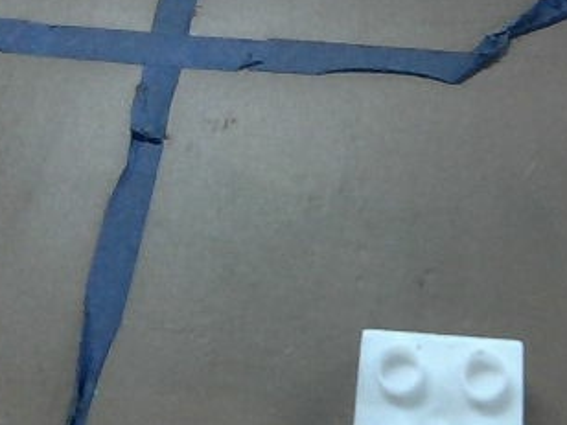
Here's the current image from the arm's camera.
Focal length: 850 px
Question: Estimate the camera's range to the point at (x=122, y=212). Measure in cm. Round it.
Answer: Approximately 21 cm.

Question: How far off is the point at (x=102, y=28) from whoever took this picture, in cm? Round it.
Answer: Approximately 23 cm.

Question: What's the distance to the point at (x=306, y=57) from the camera position, in cm? Round it.
Answer: Approximately 22 cm.

Question: What's the depth to the point at (x=232, y=57), in cm? Round it.
Answer: Approximately 22 cm.

